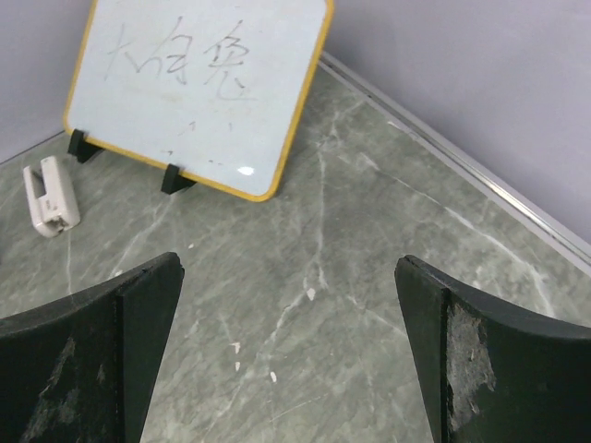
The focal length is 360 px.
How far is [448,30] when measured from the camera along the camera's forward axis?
1.178 feet

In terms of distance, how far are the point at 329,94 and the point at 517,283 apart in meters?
0.301

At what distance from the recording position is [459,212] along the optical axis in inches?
13.63

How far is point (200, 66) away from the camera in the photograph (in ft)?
1.247

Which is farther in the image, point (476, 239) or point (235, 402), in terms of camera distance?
point (476, 239)

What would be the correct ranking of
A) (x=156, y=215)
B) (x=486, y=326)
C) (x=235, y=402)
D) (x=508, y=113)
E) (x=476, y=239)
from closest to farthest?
1. (x=486, y=326)
2. (x=235, y=402)
3. (x=476, y=239)
4. (x=508, y=113)
5. (x=156, y=215)

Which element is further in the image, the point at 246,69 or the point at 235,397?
the point at 246,69

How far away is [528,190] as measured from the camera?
38.0 centimetres

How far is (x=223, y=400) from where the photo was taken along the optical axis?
0.285m

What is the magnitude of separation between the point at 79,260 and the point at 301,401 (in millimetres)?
268

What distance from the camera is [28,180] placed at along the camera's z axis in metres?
0.406

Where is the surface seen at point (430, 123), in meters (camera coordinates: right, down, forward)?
(0.160, -0.119, 0.451)

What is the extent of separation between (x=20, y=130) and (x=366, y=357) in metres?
0.528

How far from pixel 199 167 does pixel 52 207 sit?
16.2 centimetres

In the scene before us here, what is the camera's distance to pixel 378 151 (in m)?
0.399

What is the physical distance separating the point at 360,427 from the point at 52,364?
24.7 centimetres

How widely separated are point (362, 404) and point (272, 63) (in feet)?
1.025

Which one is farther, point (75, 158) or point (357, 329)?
point (75, 158)

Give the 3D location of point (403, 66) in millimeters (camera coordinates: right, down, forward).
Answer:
(123, -186, 442)

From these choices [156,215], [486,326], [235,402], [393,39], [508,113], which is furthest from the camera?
[393,39]

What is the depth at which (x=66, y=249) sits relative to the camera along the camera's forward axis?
15.10 inches

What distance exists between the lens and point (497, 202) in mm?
351

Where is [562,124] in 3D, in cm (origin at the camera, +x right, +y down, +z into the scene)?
(22.5, -8.2, 31.1)
